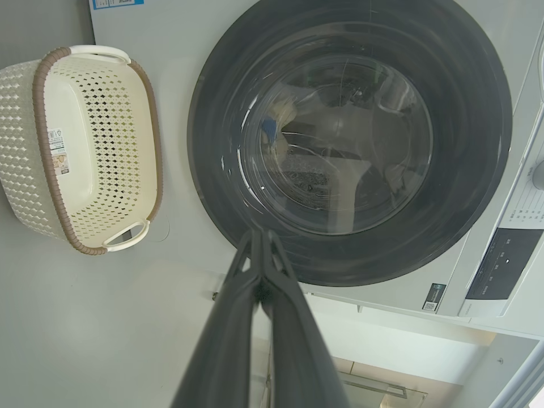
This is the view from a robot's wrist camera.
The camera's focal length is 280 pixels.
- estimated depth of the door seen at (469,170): 40.5 cm
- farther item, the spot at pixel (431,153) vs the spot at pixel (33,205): The spot at pixel (431,153)
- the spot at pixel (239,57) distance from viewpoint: 40.9 cm
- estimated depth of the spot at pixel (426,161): 44.9 cm
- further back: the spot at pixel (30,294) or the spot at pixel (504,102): The spot at pixel (30,294)
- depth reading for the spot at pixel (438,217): 42.9 cm
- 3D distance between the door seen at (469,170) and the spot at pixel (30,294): 72.8 cm
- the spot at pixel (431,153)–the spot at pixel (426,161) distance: 1.9 cm
